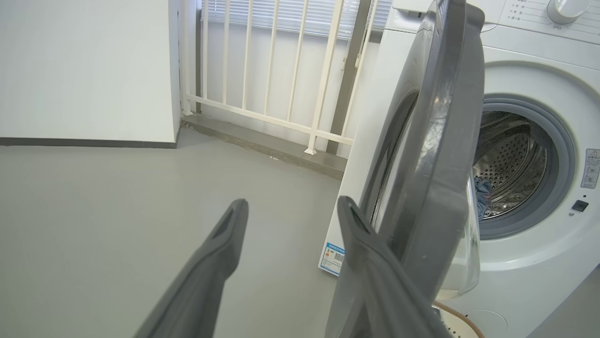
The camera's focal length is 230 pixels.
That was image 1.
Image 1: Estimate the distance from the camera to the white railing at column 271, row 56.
About 1.30 meters

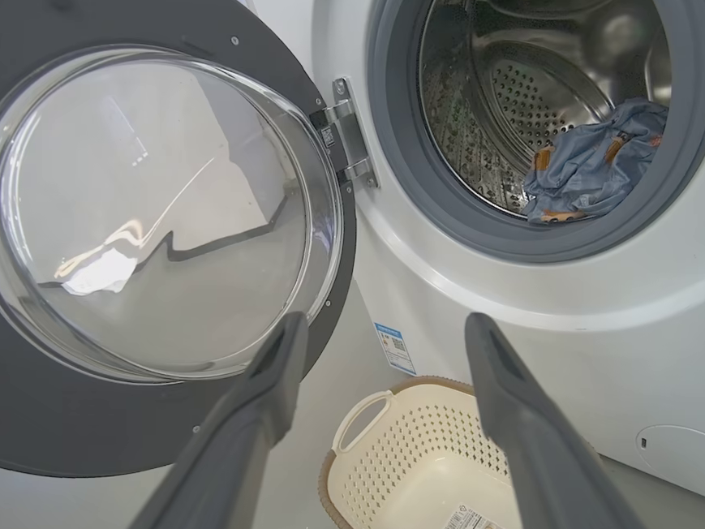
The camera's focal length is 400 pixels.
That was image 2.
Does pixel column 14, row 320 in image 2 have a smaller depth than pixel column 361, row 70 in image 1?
Yes

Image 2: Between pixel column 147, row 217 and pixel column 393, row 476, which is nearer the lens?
Pixel column 147, row 217

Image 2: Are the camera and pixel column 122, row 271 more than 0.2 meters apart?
Yes

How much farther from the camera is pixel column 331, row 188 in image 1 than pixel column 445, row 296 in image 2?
0.75 meters

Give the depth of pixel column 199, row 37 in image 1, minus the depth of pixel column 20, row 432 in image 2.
1.17 meters

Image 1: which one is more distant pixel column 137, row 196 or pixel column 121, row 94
Pixel column 121, row 94

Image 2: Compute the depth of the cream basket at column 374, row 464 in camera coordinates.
About 0.50 meters

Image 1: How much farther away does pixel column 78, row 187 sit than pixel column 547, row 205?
About 0.50 meters

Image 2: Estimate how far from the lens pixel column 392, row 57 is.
About 0.40 meters

